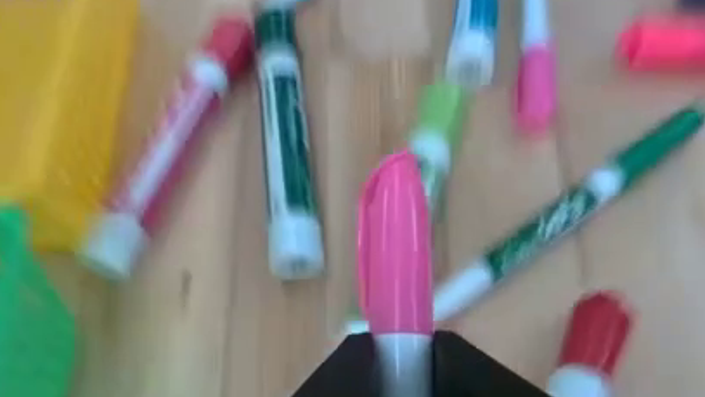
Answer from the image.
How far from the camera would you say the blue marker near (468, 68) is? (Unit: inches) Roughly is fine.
roughly 9 inches
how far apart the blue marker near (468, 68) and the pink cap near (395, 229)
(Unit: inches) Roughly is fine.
roughly 6 inches
